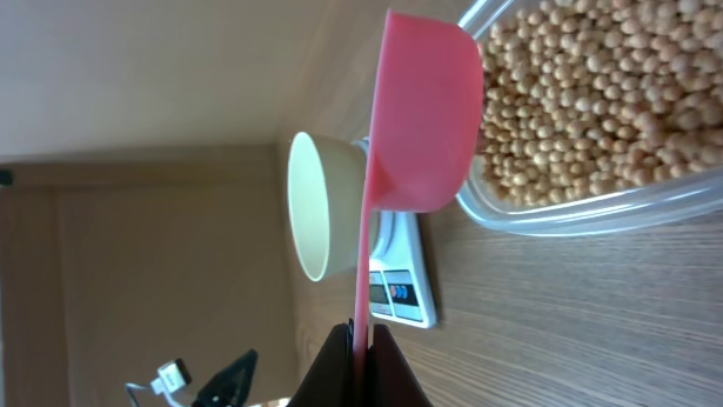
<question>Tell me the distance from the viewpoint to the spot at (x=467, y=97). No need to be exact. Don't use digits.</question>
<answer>eleven centimetres</answer>
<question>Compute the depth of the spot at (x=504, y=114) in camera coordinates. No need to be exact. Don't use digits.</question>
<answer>twenty centimetres</answer>
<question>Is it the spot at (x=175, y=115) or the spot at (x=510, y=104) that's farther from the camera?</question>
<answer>the spot at (x=175, y=115)</answer>
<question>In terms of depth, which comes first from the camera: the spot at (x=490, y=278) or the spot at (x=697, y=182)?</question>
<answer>the spot at (x=697, y=182)</answer>
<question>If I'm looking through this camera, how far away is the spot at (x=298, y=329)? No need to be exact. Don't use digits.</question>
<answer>one hundred ten centimetres</answer>
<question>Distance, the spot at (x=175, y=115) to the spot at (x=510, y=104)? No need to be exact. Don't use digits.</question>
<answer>ninety centimetres</answer>
